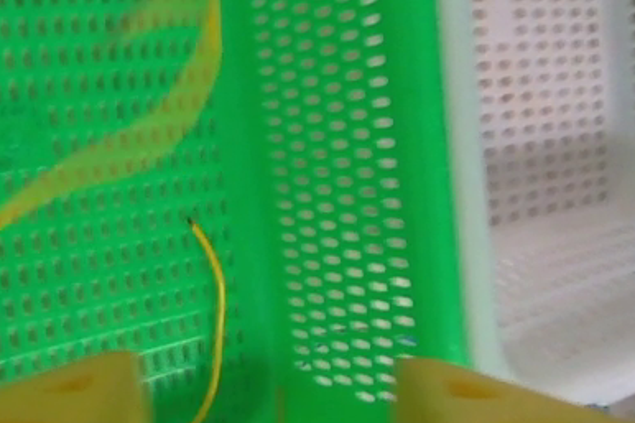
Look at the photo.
Looking down the gripper's axis, the fingertips are behind the green basket @ <324, 79> by 166mm.
Relative to my fingers, the green basket @ <324, 79> is on my right.
